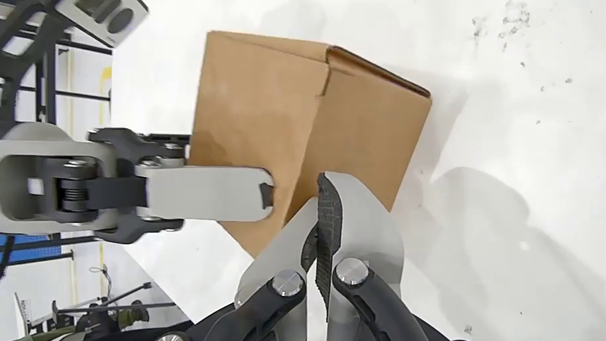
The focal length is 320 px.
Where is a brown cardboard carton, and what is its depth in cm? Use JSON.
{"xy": [299, 110], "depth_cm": 11.4}
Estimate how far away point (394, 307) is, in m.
0.073
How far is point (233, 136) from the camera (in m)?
0.140
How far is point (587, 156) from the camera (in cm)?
11.3
